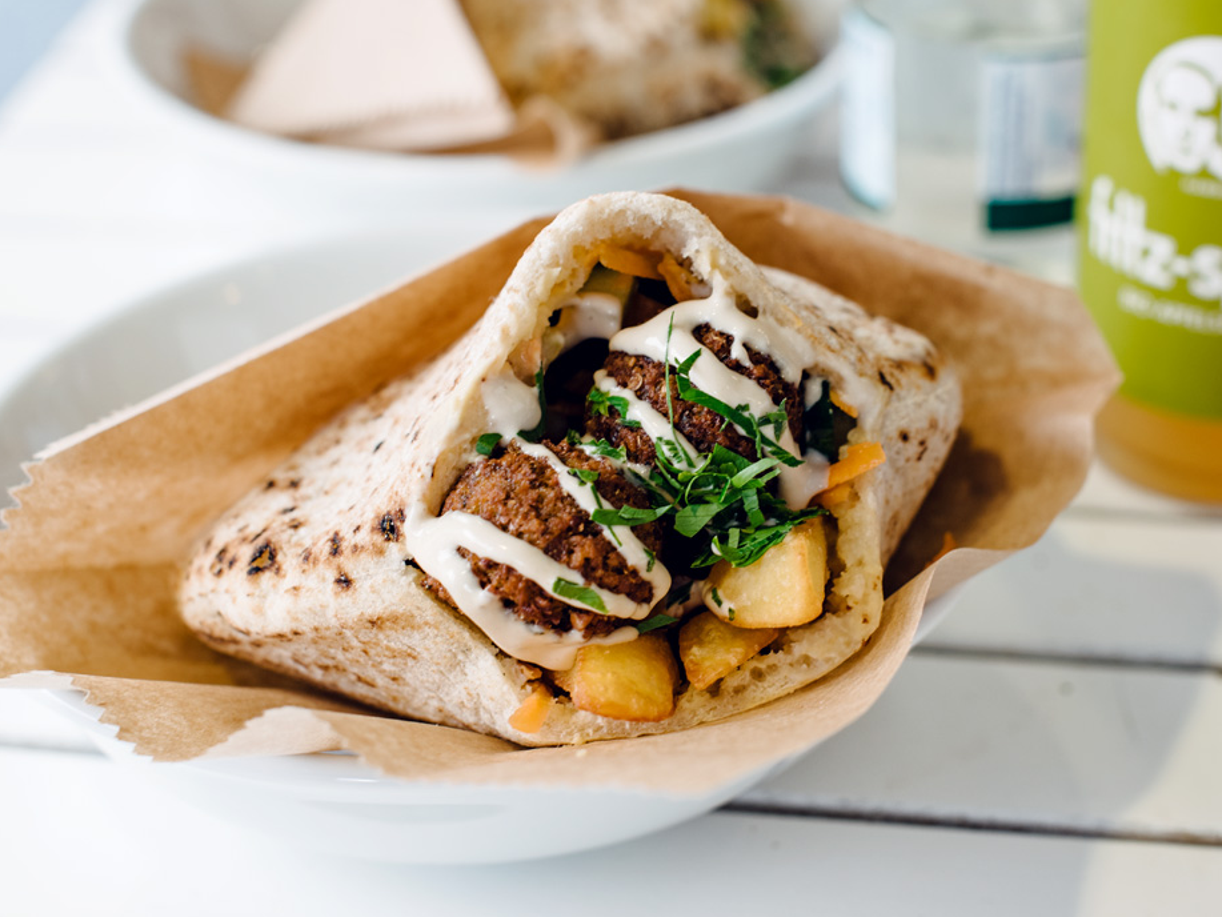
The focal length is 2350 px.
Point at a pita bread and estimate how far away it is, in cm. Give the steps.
Location: (421, 435)
Edge pixels: (187, 616), (945, 368)
Size in pixels = sqrt((945 - 187)^2 + (616 - 368)^2) = 798 px
Real size ≈ 14.2 cm
Depth = focal length * real size / size in pixels = 2350 * 14.2 / 798 = 41.8 cm
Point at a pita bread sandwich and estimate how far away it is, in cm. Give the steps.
Location: (596, 496)
Edge pixels: (200, 629), (952, 375)
Size in pixels = sqrt((952 - 200)^2 + (629 - 375)^2) = 794 px
Real size ≈ 13.8 cm
Depth = focal length * real size / size in pixels = 2350 * 13.8 / 794 = 40.8 cm
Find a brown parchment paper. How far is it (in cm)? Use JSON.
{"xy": [279, 393], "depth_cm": 46.8}
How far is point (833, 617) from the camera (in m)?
0.411
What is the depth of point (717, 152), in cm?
59.0
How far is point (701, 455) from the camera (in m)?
0.406
